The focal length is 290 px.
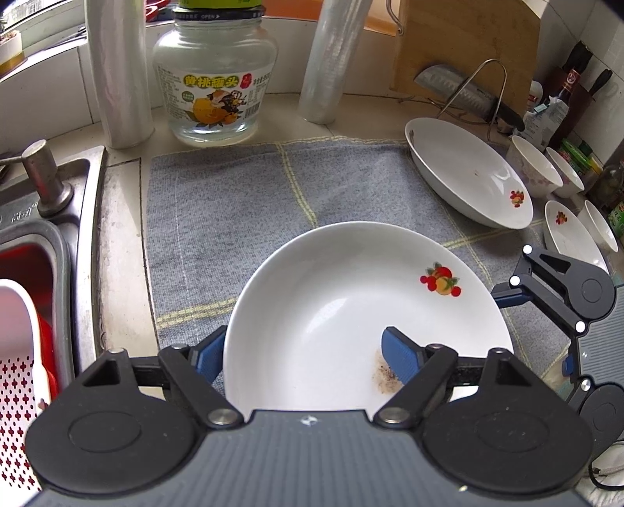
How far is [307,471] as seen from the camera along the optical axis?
0.143 feet

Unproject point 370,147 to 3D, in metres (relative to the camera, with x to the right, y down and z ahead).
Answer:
(0.065, -0.122, 0.287)

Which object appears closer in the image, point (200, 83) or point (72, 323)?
point (72, 323)

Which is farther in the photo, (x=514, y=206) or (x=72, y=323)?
(x=514, y=206)

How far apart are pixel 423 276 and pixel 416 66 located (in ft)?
0.88

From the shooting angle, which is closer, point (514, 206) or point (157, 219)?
point (157, 219)

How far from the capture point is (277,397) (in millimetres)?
137

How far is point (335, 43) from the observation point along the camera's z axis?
0.23 meters

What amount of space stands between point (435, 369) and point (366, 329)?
0.09 m

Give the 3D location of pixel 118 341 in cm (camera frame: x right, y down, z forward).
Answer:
(-11.7, 4.9, 14.7)

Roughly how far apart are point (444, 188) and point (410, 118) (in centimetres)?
20.2

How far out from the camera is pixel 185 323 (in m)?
0.16

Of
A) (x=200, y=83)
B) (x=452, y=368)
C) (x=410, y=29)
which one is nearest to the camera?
(x=452, y=368)

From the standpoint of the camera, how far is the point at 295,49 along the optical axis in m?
0.29

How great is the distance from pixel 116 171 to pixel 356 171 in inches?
9.04

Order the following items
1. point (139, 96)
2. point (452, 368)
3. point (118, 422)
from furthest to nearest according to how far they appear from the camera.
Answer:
point (139, 96), point (452, 368), point (118, 422)

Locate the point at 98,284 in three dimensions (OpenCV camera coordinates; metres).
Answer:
(-0.144, 0.015, 0.162)

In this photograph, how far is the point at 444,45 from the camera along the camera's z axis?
26.4 centimetres

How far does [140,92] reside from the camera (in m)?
0.21

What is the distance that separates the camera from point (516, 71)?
1.078 ft

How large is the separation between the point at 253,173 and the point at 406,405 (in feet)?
0.71

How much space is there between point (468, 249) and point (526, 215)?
10.9cm

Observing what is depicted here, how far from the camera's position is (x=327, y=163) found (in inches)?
10.47
